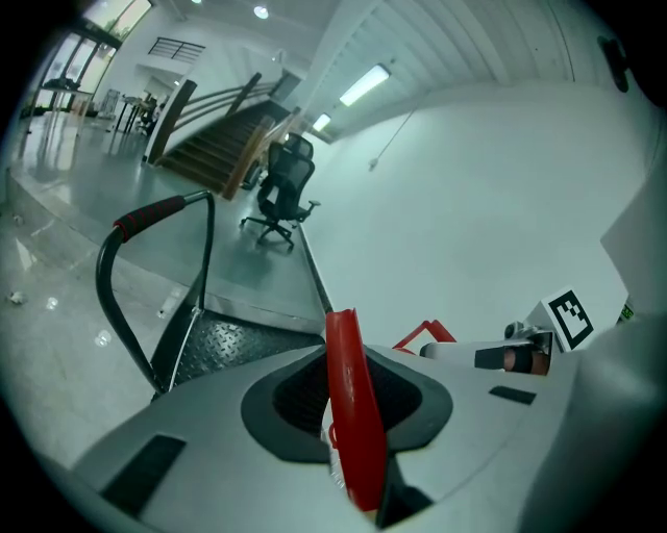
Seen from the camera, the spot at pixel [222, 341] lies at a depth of 0.67 metres.
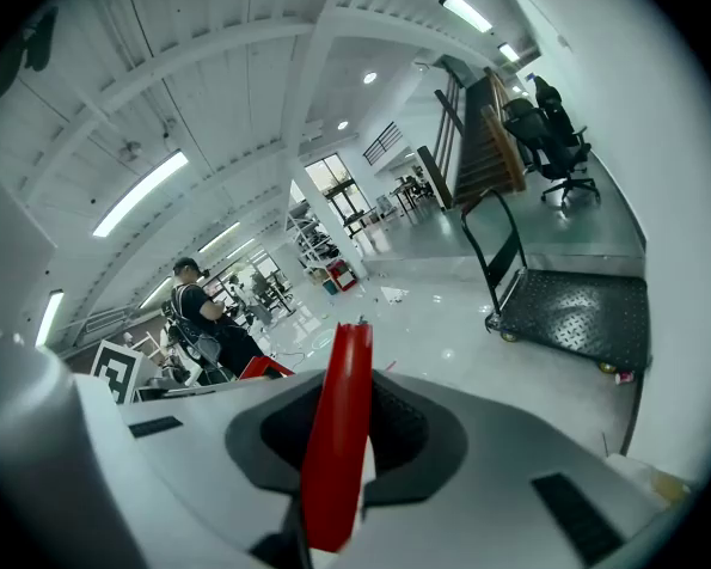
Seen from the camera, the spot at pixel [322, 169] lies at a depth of 7.67 metres.
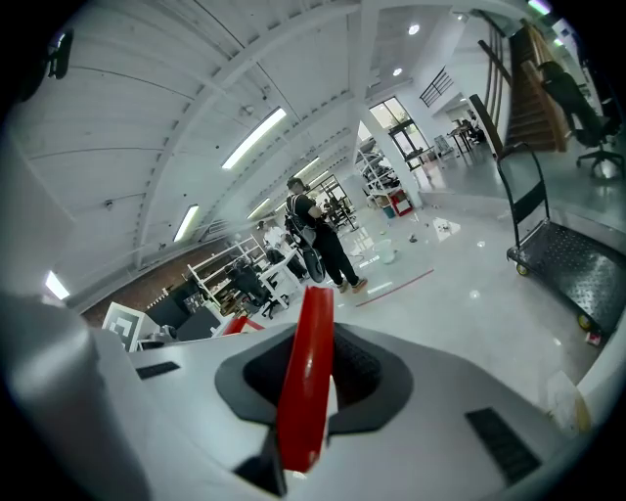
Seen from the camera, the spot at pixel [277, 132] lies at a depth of 2.35 metres.
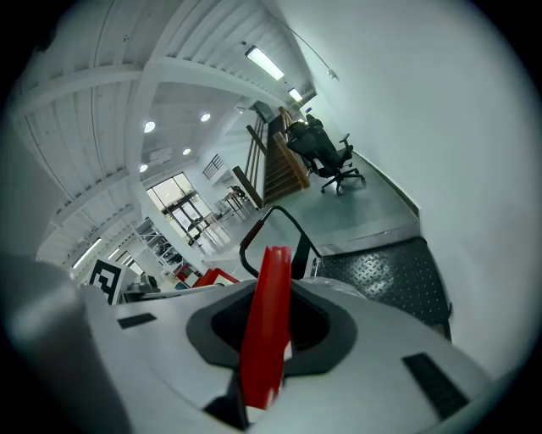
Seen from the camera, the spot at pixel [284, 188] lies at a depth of 3.13 metres.
